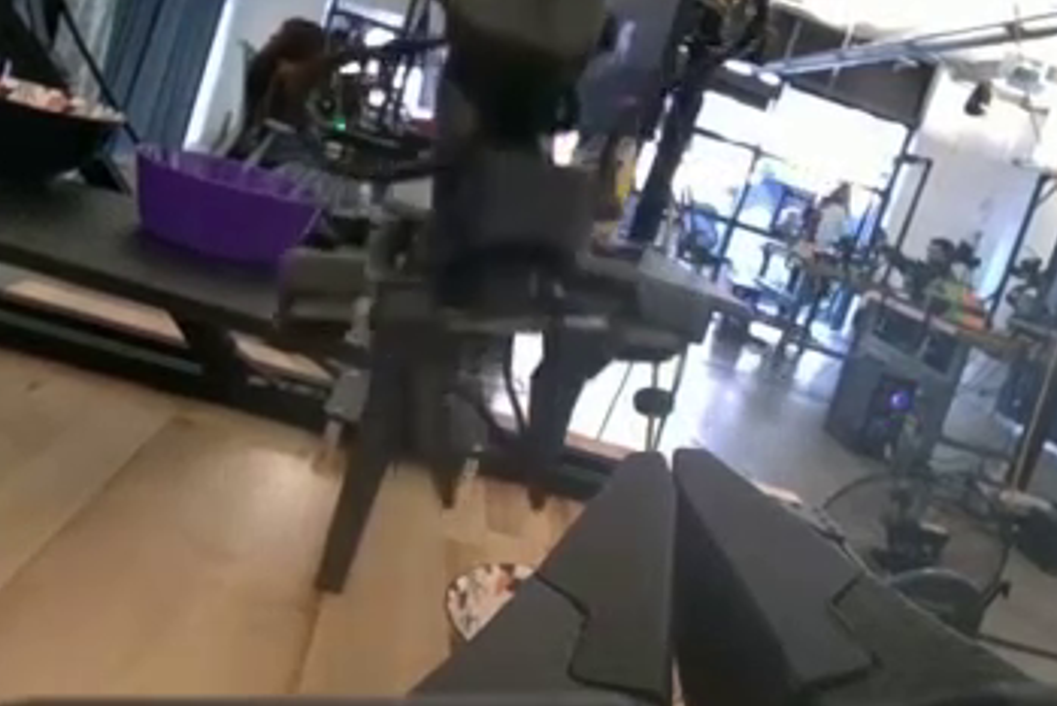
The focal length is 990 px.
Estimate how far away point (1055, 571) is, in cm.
357.6
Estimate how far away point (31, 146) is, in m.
0.590
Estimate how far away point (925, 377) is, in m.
3.988
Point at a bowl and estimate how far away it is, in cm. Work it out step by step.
Location: (219, 207)
Opposite edges: (136, 187), (307, 230)
Span in the image = √((307 − 136)² + (230 − 187)²) = 176 px
Actual span ≈ 10.1 cm
Distance from the camera = focal length × actual span / span in the image = 990 × 10.1 / 176 = 56.8 cm
